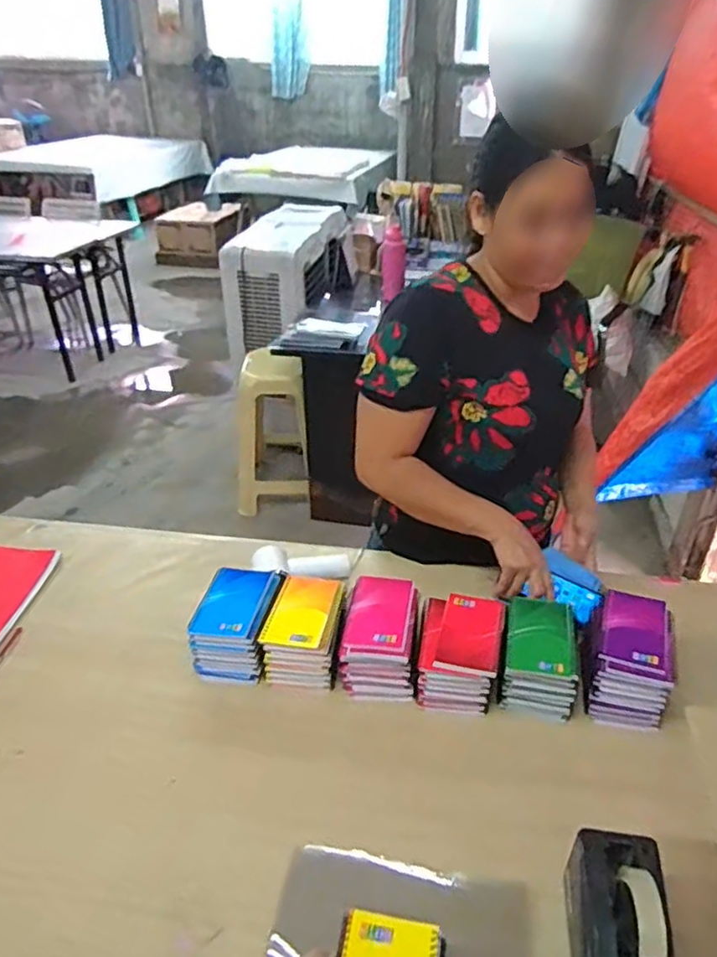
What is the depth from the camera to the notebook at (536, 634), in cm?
87.7
